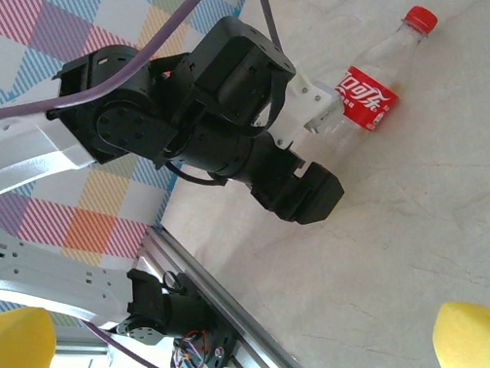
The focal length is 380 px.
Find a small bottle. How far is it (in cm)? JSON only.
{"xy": [371, 86], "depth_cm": 38.7}
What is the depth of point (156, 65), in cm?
31.0
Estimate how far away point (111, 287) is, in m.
0.49
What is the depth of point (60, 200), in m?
0.75
